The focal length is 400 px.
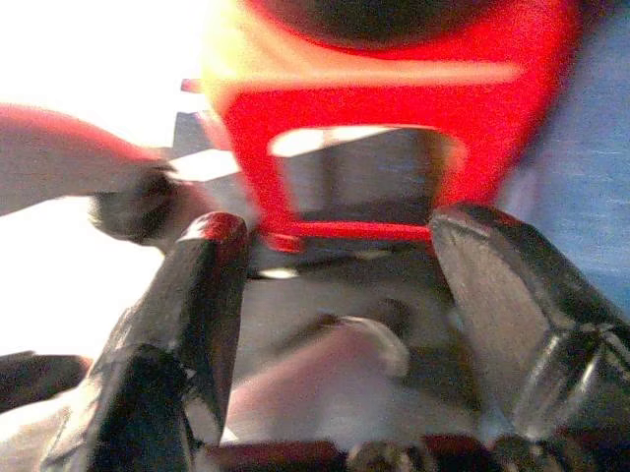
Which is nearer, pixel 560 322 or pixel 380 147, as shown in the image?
pixel 560 322

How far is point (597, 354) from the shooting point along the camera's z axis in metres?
0.06

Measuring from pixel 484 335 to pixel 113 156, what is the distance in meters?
0.34

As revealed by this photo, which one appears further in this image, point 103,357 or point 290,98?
point 290,98

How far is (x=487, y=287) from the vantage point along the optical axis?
0.252 ft

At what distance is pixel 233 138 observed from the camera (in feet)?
1.19

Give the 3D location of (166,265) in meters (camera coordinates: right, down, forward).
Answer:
(-0.027, 0.006, 0.071)

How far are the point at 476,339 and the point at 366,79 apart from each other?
0.746ft

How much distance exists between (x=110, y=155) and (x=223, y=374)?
0.32 metres

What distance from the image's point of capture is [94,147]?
0.32m

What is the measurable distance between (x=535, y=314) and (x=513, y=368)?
0.01 m

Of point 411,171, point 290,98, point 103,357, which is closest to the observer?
point 103,357

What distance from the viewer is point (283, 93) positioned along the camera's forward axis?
0.30 m

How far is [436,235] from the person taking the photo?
0.10m

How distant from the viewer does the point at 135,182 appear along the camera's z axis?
35.5 centimetres

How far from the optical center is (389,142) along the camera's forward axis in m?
0.84

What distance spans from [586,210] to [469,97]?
4.13 inches

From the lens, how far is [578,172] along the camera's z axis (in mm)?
256

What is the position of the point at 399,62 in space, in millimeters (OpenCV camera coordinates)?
(55, -111, 264)

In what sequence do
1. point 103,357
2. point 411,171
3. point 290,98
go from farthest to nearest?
1. point 411,171
2. point 290,98
3. point 103,357

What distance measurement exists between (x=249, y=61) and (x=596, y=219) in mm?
255

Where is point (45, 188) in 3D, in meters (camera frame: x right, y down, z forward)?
(-0.202, -0.031, 0.297)

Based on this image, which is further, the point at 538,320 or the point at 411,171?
the point at 411,171
